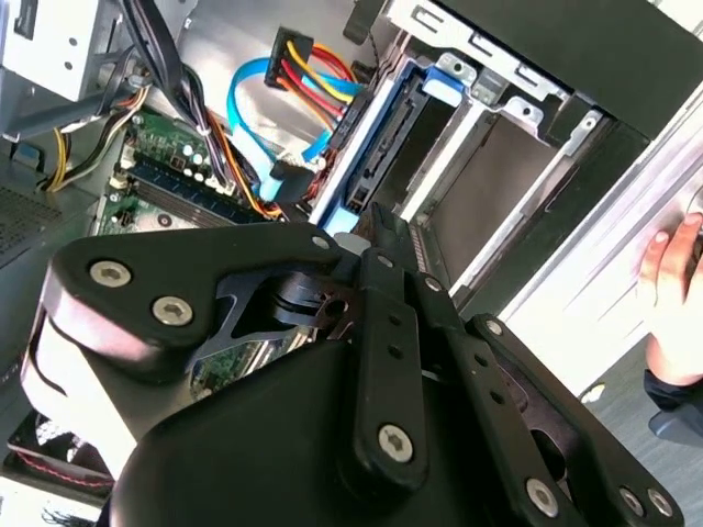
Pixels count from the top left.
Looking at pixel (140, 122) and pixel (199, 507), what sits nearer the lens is pixel (199, 507).
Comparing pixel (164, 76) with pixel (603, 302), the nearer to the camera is pixel (164, 76).
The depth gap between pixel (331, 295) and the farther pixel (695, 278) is 23.1 cm.
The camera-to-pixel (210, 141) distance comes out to 28.1 cm.
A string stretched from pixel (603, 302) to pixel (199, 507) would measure 45.8 cm.
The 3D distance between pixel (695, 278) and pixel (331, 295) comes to 36.4 cm.
